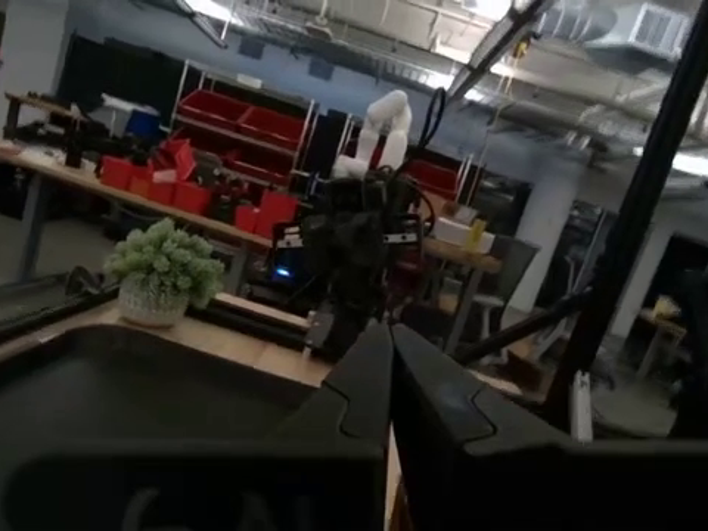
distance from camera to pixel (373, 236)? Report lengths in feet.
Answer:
1.8
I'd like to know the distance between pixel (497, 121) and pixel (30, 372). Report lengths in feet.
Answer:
16.4
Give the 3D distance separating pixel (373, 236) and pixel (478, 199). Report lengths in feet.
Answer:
15.1
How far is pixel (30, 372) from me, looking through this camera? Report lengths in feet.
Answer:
1.5
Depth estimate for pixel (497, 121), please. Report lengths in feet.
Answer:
16.0
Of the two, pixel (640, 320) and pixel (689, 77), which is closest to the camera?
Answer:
pixel (689, 77)
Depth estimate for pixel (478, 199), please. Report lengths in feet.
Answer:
16.2
